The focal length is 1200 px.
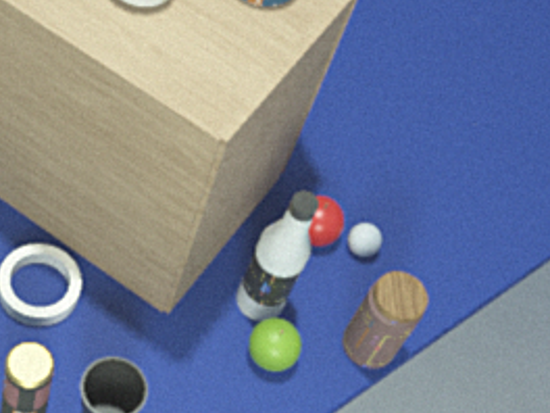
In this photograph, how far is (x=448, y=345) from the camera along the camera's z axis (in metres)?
2.413

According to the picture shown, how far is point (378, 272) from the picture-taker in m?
1.592

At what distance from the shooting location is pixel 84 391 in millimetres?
1333

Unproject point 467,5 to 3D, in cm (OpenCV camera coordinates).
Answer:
(29.0, -30.7, 188.9)

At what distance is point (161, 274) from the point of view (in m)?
1.423

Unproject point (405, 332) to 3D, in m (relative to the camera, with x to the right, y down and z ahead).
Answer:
(0.148, 0.146, 1.431)

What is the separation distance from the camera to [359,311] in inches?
57.42

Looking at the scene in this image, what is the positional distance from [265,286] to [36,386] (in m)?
0.319

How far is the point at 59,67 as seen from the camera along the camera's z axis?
124.5 centimetres

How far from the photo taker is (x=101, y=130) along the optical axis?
1.284m

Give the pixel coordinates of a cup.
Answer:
(111, 397)

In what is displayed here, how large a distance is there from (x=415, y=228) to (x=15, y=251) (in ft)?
1.765

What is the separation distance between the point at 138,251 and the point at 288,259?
178mm

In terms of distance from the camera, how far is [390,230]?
1.632 metres

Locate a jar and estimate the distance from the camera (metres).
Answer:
(384, 320), 1.414 metres
